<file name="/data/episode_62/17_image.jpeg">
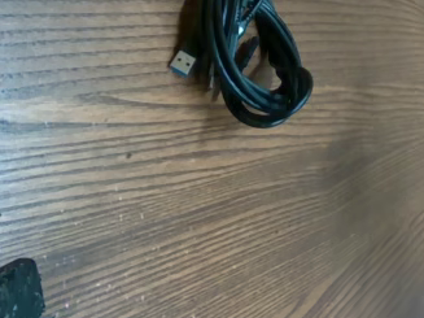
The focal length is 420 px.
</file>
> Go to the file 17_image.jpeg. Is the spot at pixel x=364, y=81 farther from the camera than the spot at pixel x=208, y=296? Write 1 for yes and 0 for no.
1
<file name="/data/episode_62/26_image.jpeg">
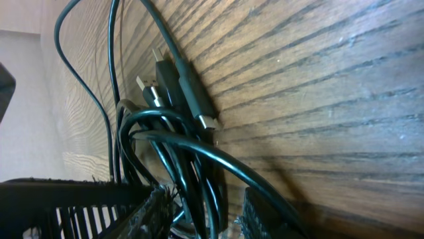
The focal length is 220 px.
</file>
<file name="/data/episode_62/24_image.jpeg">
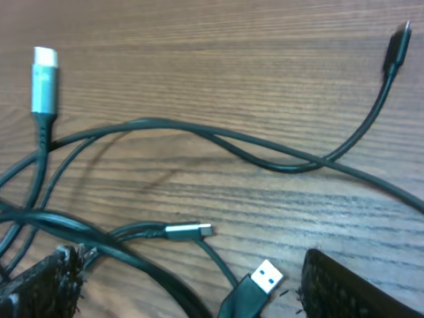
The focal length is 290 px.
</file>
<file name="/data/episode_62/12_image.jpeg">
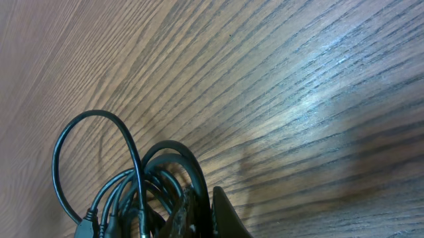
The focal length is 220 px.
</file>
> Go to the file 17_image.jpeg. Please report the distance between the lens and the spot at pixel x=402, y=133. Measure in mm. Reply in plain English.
495 mm or so.
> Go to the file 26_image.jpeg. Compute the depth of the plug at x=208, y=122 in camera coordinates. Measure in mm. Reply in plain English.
Its depth is about 101 mm.
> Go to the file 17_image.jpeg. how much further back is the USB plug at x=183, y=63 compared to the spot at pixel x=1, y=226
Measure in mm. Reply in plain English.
Just about 67 mm.
